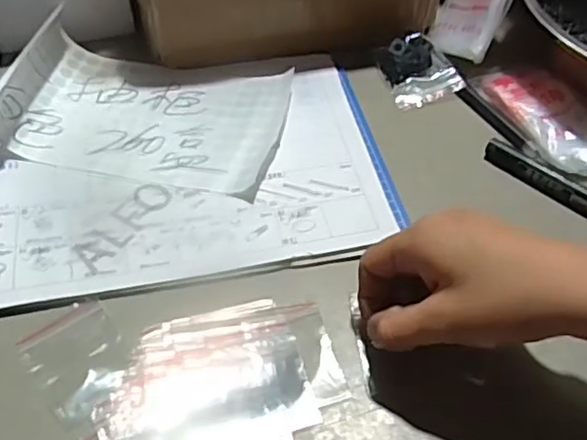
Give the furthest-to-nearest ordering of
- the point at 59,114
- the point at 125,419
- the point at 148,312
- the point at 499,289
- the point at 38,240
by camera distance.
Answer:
the point at 59,114 → the point at 38,240 → the point at 148,312 → the point at 125,419 → the point at 499,289

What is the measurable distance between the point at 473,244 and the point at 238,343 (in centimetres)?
14.3

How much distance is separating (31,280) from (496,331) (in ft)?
0.894

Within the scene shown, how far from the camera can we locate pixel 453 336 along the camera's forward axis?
11.66 inches

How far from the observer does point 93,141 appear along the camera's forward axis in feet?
1.549

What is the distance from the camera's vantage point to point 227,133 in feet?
1.554

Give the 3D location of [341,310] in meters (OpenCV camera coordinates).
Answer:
(0.029, 0.055, 0.372)

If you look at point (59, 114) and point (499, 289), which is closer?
point (499, 289)

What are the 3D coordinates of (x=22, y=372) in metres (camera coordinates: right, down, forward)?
(-0.148, 0.084, 0.351)

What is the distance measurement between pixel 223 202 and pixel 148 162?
0.069m

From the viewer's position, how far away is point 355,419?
0.327 metres

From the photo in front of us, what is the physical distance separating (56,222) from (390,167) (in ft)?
0.763

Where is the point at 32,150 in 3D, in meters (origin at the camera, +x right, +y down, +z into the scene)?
(-0.182, -0.047, 0.460)

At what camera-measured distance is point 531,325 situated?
0.923 feet

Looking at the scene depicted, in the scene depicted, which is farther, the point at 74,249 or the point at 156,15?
the point at 156,15

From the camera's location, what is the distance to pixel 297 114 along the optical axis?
1.617 feet

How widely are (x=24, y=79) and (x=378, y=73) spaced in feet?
0.899

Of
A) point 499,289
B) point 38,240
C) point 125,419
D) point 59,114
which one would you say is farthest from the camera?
point 59,114

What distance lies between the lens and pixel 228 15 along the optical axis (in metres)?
0.520

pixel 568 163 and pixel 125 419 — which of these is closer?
pixel 125 419

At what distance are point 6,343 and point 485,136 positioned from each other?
1.167 ft

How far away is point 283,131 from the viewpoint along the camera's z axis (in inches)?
18.72

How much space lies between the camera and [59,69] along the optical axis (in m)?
0.513
